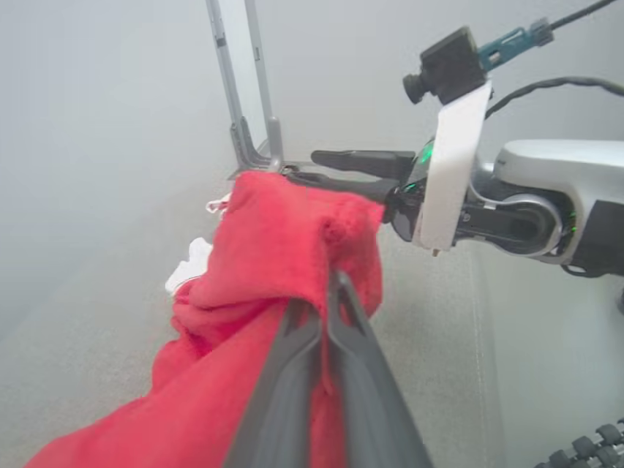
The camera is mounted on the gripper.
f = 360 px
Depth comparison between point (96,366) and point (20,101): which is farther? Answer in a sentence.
I'd go with point (20,101).
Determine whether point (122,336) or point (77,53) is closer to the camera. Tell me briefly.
Going with point (122,336).
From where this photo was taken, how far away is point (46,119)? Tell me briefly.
Looks like 57.9cm.
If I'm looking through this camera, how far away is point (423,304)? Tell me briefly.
Depth: 39.4cm.
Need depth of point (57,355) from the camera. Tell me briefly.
Somewhere near 35.6cm.
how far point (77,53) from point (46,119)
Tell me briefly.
approx 12.0cm
